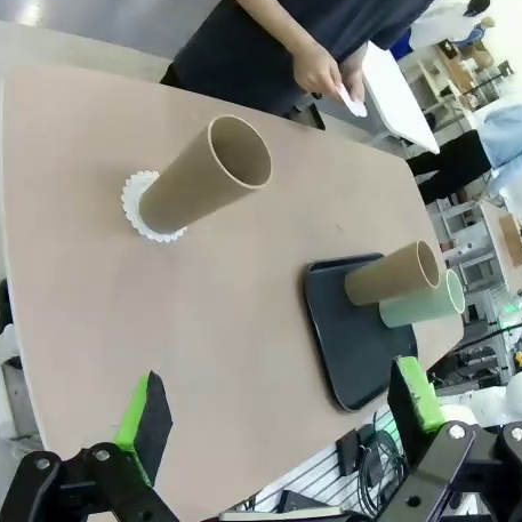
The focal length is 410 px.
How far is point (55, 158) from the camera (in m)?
0.437
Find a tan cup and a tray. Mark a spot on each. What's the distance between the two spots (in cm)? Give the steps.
Tan cup: at (227, 139), depth ~ 44.7 cm
Tray: at (358, 347), depth ~ 71.5 cm
Difference across the image ~ 36.9 cm
Depth difference = 71.5 - 44.7 = 26.8 cm
Distance = sqrt(difference across the image**2 + depth difference**2) = sqrt(36.9**2 + 26.8**2) = 45.6 cm
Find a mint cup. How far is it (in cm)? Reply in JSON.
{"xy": [431, 304], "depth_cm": 72.2}
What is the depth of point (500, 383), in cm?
215.0
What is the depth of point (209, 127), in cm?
39.1
